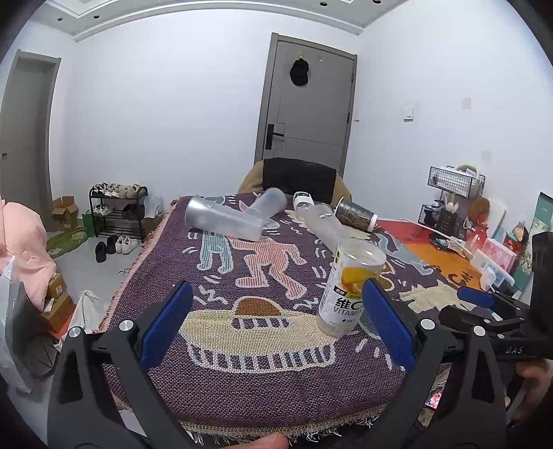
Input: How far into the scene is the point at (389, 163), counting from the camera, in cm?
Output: From the viewpoint of this photo, the point at (389, 163) is 133.6 cm away.
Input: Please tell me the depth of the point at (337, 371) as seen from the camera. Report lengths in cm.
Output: Measured from the camera, the point at (337, 371) is 20.4 cm away.
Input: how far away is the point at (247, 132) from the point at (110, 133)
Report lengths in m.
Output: From the point at (110, 133) to the point at (247, 132) it is 1.409 m.
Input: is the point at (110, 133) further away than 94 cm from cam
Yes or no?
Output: yes
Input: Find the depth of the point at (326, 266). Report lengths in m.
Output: The estimated depth of the point at (326, 266) from the camera is 0.440 m.
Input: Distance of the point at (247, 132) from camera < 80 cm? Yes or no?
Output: no
